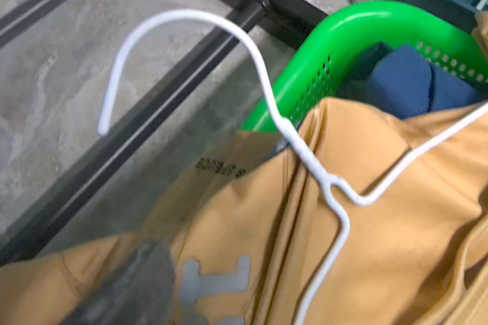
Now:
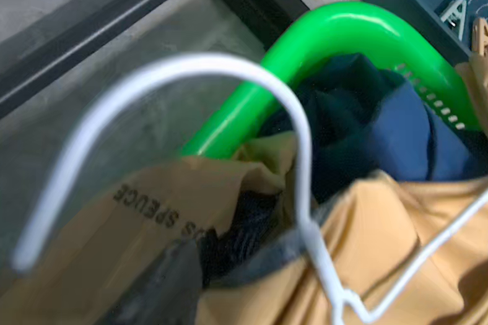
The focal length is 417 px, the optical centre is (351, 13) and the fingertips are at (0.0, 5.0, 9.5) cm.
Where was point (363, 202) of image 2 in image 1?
[334, 112]
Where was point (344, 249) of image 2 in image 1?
[323, 145]
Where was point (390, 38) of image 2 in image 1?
[403, 23]
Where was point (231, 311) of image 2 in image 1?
[245, 187]
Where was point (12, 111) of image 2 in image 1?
[142, 145]
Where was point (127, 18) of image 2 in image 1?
[207, 66]
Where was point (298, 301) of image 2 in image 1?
[295, 184]
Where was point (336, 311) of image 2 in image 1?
[326, 190]
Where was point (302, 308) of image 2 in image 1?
[298, 189]
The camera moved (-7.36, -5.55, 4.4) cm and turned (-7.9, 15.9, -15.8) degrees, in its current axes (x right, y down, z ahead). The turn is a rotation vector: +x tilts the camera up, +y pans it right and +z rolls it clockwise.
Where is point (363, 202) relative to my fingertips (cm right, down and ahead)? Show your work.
Match in image 1: (334, 112)
Lens distortion: small
Without the rotation = (334, 112) rotated by (7.9, -15.9, 15.8) degrees = (197, 32)
Parallax in y = 32 - 202 = -170 px
Pixels from centre = 32 - 13 = 19 px
Depth = (focal length · move down - pixels from centre · move ahead) / parallax = (417 · (-5.55) - 19 · 4.4) / (-170) = (-2314.35 - 83.6) / (-170) = -2397.95 / (-170) = 14.1 cm
Right of the camera ≈ 0.4 cm
Down from the camera ≈ 6.0 cm
Offset = (right, down, depth) - fingertips = (0.4, 6.0, 14.1) - (0.0, 5.0, 9.5) = (0.4, 1.0, 4.6) cm
Would the fingertips close on that exact spot? no
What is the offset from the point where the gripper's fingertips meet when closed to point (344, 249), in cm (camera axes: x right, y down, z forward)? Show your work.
Match in image 1: (323, 145)
Lens distortion: small
Without the rotation = (323, 145) rotated by (7.9, -15.9, 15.8) degrees = (176, 62)
Parallax in y = 62 - 249 = -187 px
Pixels from centre = 62 - 13 = 49 px
Depth = (focal length · move down - pixels from centre · move ahead) / parallax = (417 · (-5.55) - 49 · 4.4) / (-187) = (-2314.35 - 215.6) / (-187) = -2529.95 / (-187) = 13.5 cm
Right of the camera ≈ -0.2 cm
Down from the camera ≈ 7.2 cm
Offset = (right, down, depth) - fingertips = (-0.2, 7.2, 13.5) - (0.0, 5.0, 9.5) = (-0.2, 2.2, 4.0) cm
Would the fingertips close on that exact spot? no
